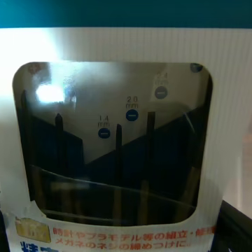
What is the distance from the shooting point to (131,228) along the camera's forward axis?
6.9cm

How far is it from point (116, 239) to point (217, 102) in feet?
0.163

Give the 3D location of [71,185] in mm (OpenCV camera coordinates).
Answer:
(-17, 18, 68)

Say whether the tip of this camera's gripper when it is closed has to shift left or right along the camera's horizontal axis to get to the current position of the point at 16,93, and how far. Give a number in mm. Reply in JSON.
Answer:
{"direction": "left", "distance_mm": 21}

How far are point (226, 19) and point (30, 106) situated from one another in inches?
2.14

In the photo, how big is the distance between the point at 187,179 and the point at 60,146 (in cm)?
3.9

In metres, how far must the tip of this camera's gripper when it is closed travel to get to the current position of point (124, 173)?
0.034

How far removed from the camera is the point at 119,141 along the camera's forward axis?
67 millimetres

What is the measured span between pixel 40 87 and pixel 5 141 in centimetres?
1.9

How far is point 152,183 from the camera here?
69 millimetres

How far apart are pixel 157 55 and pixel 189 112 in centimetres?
1.8

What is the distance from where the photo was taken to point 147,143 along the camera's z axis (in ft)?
0.221

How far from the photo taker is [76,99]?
0.065 metres

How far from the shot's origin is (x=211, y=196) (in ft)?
0.228

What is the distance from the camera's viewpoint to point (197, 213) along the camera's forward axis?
70 millimetres

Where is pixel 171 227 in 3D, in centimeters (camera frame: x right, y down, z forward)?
(1.4, 3.1, 7.0)

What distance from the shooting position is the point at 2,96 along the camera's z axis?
0.195 ft

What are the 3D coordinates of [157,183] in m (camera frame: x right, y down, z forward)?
(0.009, 0.017, 0.069)

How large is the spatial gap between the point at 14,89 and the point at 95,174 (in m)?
0.034

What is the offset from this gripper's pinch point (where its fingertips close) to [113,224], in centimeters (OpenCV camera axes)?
(0.5, -0.5, -2.6)

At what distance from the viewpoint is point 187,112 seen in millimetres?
64
